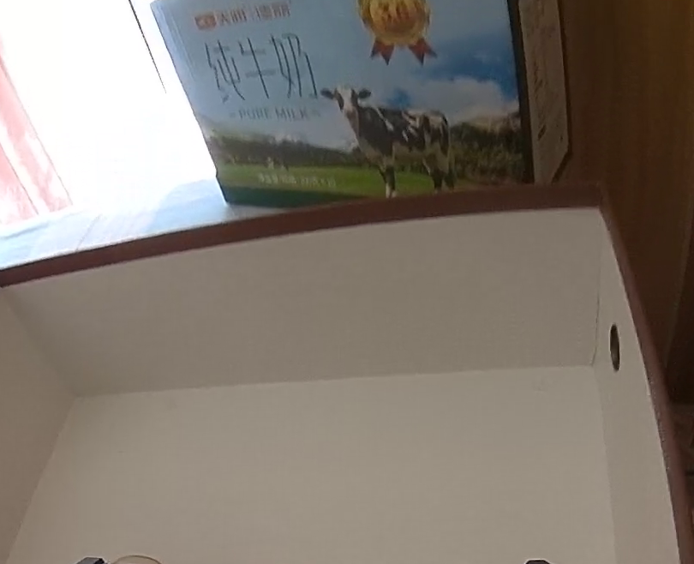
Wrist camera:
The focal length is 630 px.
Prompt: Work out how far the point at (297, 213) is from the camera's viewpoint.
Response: Approx. 0.307 m.

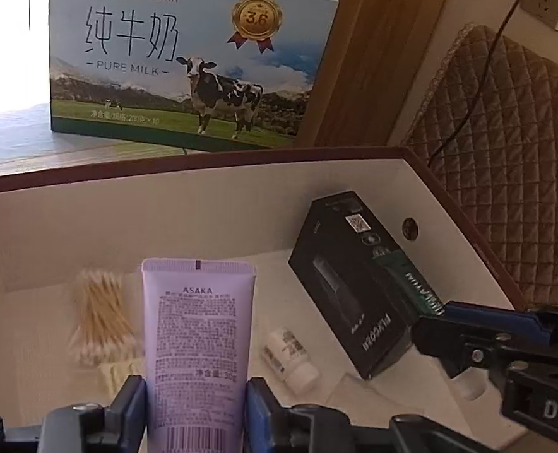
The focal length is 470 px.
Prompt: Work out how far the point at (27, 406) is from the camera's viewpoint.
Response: Approx. 0.269 m.

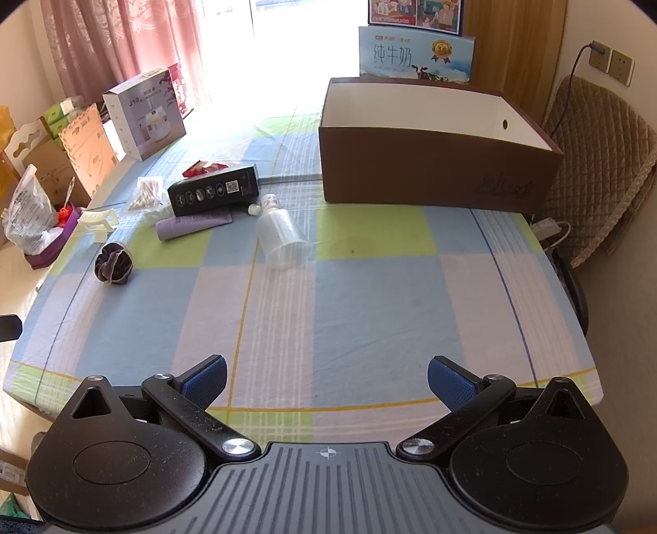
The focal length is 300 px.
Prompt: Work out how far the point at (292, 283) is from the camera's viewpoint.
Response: Approx. 0.347 m.

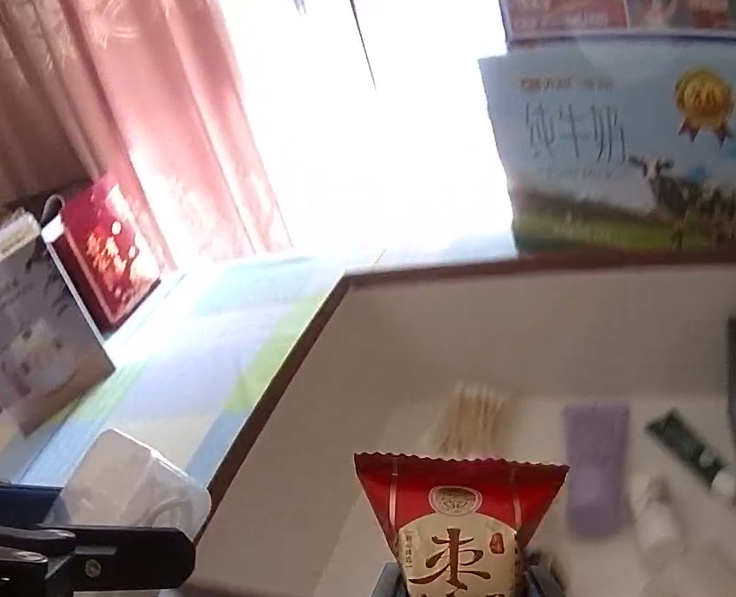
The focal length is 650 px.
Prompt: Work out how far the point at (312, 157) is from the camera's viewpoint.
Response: Approx. 1.778 m.

